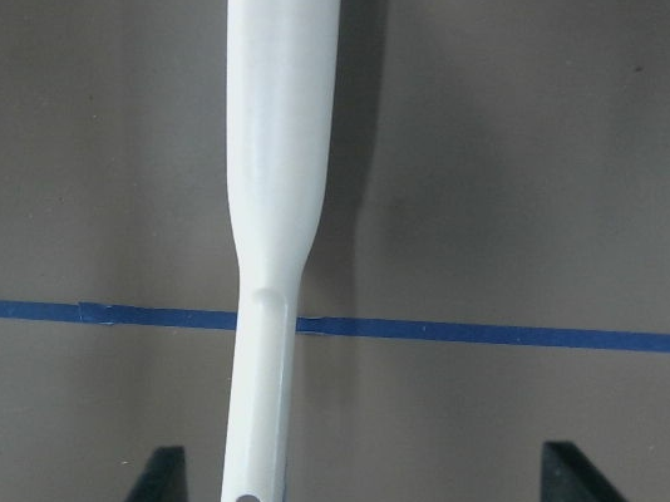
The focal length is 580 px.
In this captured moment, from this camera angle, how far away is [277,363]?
219 mm

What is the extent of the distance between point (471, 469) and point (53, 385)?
0.225 meters

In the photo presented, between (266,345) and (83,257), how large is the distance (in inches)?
4.64

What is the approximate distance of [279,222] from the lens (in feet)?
0.703

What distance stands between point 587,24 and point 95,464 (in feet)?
1.068

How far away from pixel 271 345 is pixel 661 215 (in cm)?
19.1

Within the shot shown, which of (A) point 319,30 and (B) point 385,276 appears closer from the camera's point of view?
(A) point 319,30

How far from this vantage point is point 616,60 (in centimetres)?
25.1

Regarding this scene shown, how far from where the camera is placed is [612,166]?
265mm

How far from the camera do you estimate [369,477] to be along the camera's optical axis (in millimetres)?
315

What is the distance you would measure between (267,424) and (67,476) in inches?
6.63

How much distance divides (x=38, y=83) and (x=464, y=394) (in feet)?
0.826

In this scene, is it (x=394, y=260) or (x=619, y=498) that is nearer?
(x=619, y=498)

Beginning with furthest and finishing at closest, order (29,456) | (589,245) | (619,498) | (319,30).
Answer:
(29,456), (589,245), (319,30), (619,498)

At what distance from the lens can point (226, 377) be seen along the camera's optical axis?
11.69 inches

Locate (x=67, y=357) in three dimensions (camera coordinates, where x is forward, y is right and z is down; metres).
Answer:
(0.294, -0.137, 0.054)

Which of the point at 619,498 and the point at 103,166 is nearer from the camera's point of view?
the point at 619,498

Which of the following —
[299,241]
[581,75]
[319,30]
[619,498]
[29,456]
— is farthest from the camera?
[29,456]

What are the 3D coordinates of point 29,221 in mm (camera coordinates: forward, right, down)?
(272, -145, -14)

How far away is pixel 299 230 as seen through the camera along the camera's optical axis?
22.0cm

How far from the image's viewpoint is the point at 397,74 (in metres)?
0.252

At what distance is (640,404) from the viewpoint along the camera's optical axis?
0.991 ft

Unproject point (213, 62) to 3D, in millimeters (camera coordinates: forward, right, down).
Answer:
(249, -52, -82)
